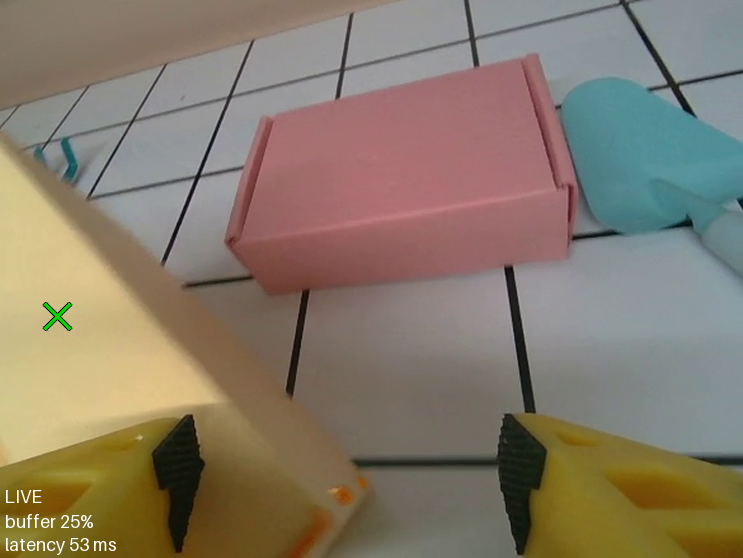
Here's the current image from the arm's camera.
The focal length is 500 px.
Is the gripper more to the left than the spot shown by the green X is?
No.
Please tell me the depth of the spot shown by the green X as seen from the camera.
117 millimetres.
